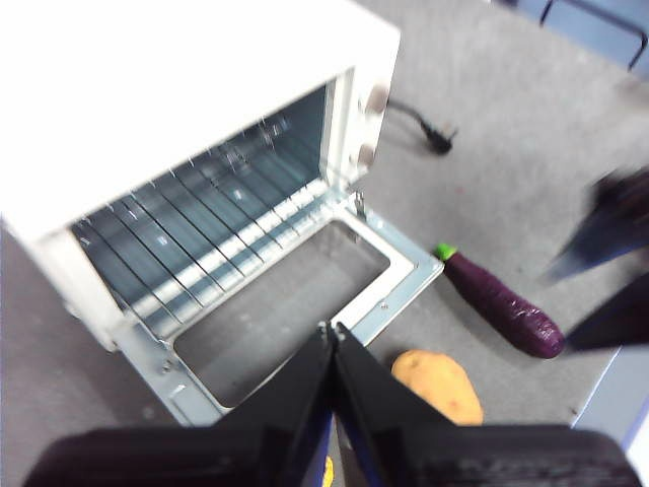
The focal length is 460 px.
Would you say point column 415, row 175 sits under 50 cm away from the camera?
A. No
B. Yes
A
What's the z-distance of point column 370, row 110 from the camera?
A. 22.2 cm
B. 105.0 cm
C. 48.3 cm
C
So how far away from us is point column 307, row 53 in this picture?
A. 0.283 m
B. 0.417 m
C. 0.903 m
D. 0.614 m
B
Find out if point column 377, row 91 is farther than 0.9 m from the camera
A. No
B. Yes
A
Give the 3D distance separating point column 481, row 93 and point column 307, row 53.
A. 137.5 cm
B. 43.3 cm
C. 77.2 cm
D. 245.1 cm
B
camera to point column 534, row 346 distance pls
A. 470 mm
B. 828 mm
A
